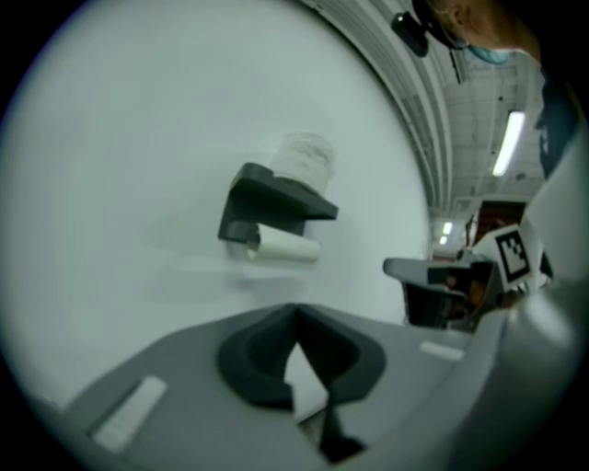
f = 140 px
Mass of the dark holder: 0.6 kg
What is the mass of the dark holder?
The dark holder has a mass of 0.6 kg.
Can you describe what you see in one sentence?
A dark holder with whitish roll-like objects on and beside it sits against a plain pale surface, with gripper jaws in the foreground and part of a person and a lit ceiling off to the right.
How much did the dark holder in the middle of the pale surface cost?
I can't tell from the photo.
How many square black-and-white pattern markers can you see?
I can see one.
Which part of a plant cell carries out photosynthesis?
The chloroplast.
Not the pixel distance, the real one: how far is the spot at [183, 239] from the spot at [248, 145] in cm? Return JSON.
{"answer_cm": 19.1}
